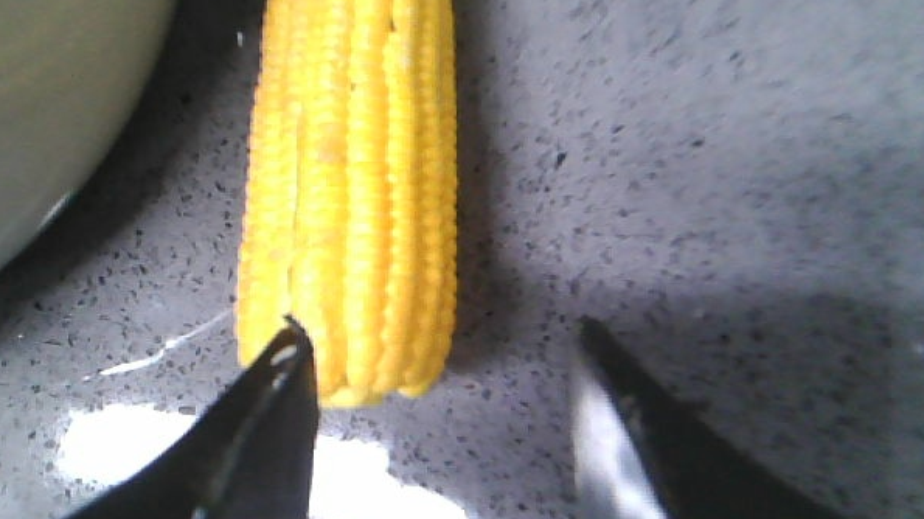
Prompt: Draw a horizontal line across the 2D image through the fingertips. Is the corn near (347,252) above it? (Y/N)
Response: Y

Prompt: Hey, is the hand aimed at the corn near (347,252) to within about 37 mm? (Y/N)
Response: Y

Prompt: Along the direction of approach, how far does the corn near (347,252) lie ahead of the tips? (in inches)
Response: ~1.9 in

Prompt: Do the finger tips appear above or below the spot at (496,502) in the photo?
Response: above

